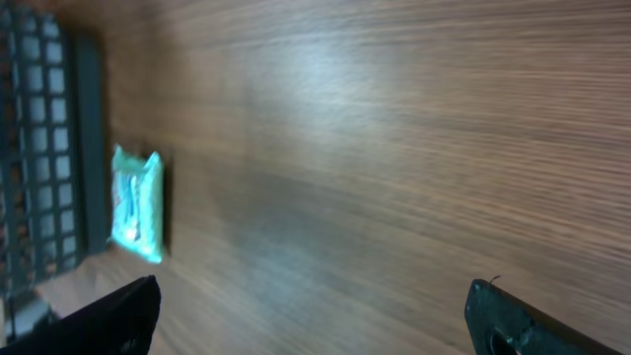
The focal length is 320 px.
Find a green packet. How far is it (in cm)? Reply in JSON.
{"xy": [136, 173], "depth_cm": 34.9}
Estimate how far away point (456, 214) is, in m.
0.19
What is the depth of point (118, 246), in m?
0.45
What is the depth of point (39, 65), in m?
0.38
